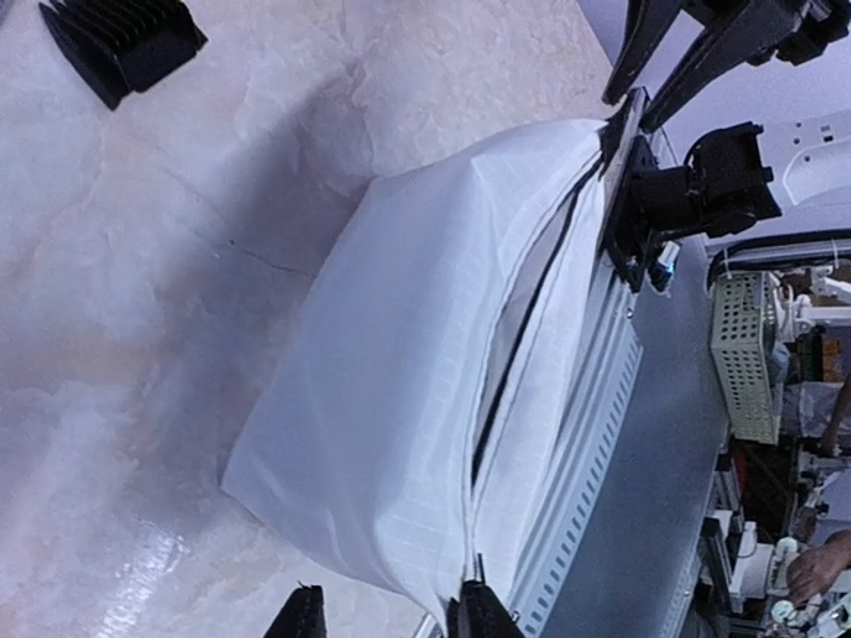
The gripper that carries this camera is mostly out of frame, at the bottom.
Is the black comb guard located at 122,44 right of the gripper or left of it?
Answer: Left, that's it.
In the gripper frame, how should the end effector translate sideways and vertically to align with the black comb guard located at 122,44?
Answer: Go 3.8 inches to the left and 4.8 inches up.
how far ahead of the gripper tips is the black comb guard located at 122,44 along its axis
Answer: That'd be 4.8 inches.
